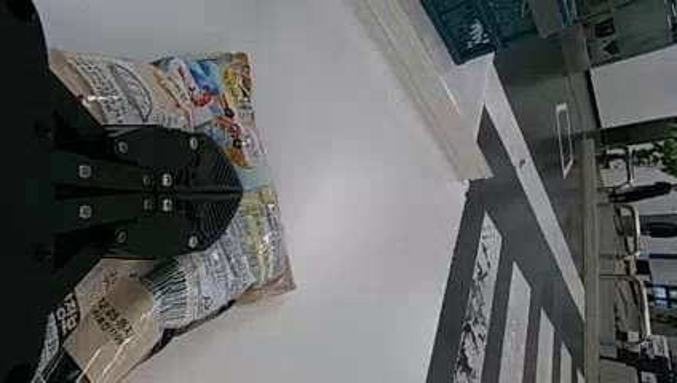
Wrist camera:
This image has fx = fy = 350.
Query: What's the distance from my viewpoint to pixel column 540, row 358, in feet?
Result: 10.9ft.
Query: Need to know the nearer one: pixel column 633, row 122 or pixel column 545, row 304.
Result: Pixel column 545, row 304.
Query: What is the depth value of pixel column 596, row 115, in feet?
Result: 28.3ft.
Query: If I drew a straight line from pixel column 596, row 115 to pixel column 545, row 304, how long would it be, in feet?
Result: 23.7ft.
